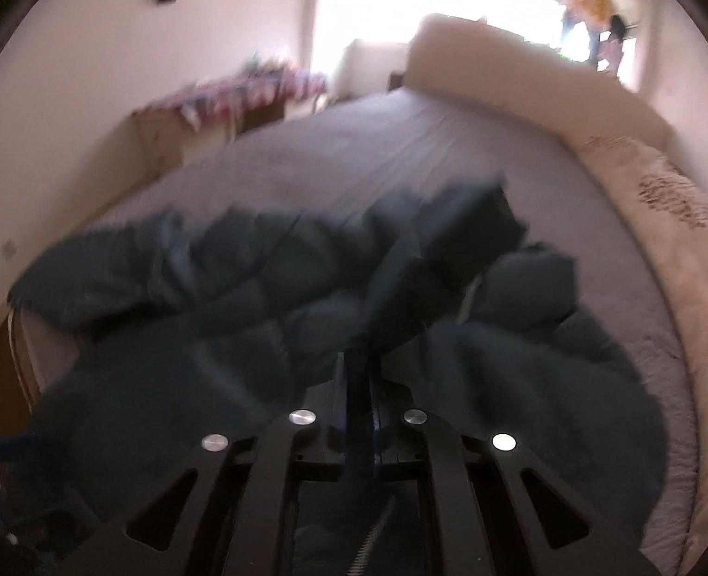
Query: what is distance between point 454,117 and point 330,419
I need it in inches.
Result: Roughly 47 inches
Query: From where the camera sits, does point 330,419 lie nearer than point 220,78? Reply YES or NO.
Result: YES
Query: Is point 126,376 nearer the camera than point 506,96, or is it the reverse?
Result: Point 126,376
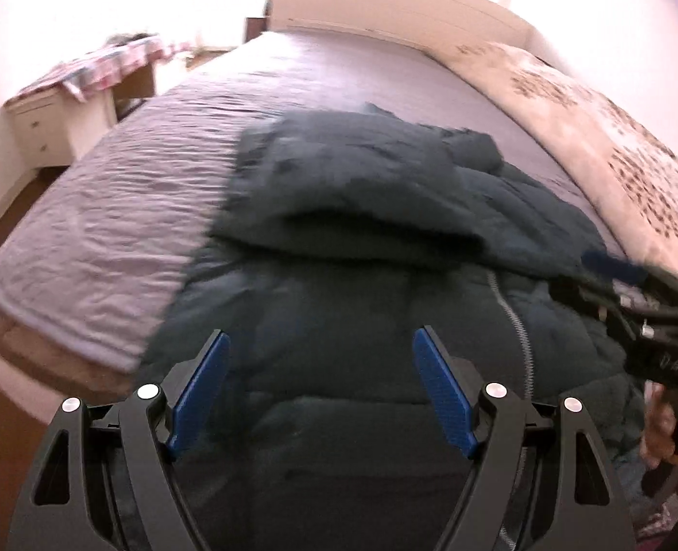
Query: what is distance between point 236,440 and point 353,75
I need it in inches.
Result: Roughly 33 inches
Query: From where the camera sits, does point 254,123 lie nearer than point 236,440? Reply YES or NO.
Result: NO
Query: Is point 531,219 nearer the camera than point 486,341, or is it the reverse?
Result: Point 486,341
